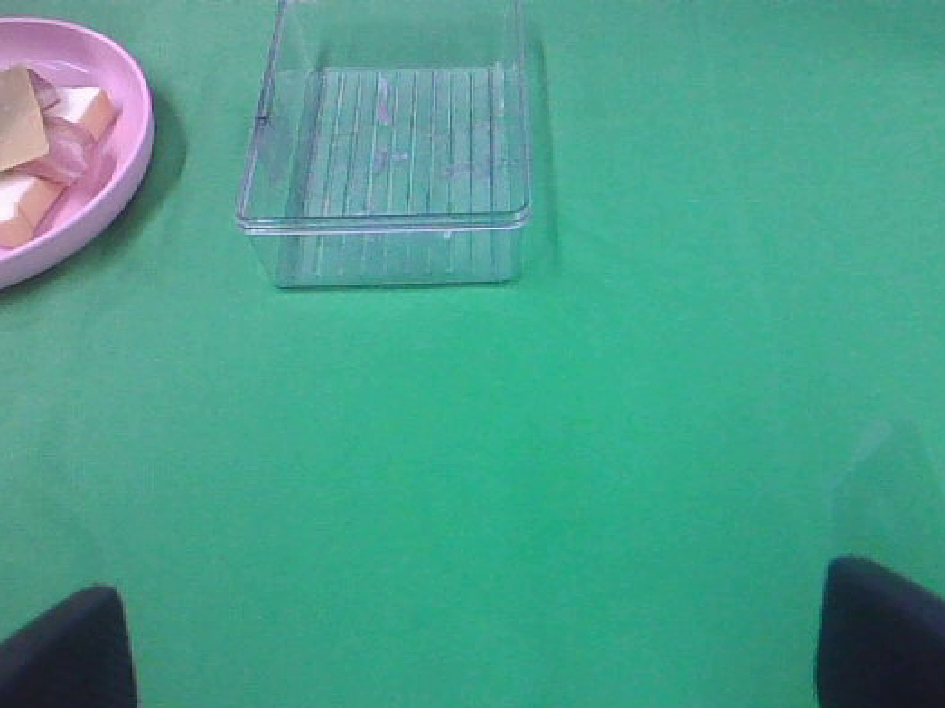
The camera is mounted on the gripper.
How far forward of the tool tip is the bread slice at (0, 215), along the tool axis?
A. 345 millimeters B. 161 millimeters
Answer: A.
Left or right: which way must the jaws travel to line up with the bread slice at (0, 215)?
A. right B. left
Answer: B.
